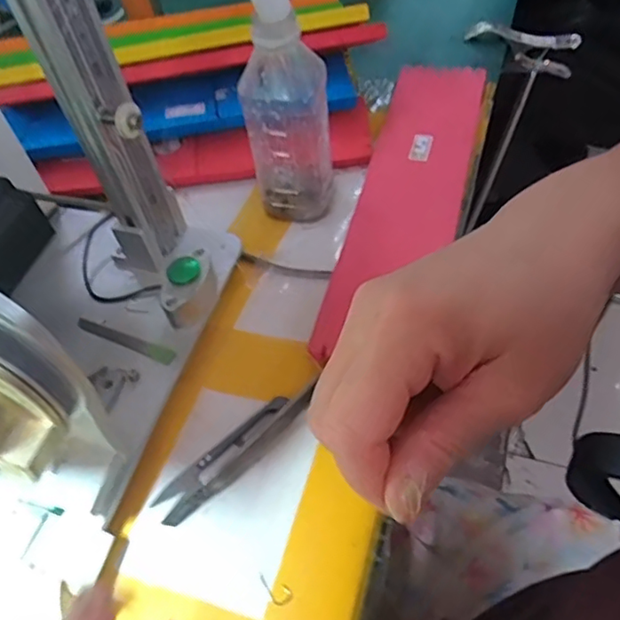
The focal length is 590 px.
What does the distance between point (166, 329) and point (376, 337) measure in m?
0.262

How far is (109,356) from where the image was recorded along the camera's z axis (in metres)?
0.398

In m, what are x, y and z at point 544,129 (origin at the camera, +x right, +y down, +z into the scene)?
(0.424, -0.327, 1.059)

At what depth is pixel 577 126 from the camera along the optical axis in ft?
3.356

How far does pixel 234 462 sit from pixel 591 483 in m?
0.390

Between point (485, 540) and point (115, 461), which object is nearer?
point (115, 461)

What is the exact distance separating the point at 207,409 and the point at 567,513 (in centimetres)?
35.5

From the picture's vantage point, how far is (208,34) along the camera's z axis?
1.575 ft

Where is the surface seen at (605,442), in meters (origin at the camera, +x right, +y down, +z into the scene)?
(0.288, 0.130, 0.573)

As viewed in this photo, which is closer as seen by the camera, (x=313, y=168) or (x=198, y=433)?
(x=198, y=433)

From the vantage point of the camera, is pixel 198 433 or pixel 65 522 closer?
pixel 65 522

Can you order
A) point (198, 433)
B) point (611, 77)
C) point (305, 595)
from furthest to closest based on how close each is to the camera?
point (611, 77) → point (198, 433) → point (305, 595)

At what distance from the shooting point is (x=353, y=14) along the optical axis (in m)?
0.522

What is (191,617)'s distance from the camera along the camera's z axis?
0.312 m

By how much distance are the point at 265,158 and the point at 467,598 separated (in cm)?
39.6

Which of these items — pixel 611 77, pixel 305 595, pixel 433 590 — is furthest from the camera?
pixel 611 77

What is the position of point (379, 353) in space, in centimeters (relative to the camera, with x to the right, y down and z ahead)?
(2.0, 1.3, 17.1)

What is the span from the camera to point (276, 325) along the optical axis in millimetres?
421

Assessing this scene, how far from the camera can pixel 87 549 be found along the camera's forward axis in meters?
0.318

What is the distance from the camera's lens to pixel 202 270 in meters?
0.409

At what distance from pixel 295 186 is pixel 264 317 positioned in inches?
4.33

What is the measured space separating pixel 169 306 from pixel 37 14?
0.181 meters

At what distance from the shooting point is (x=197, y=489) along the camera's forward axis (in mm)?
354
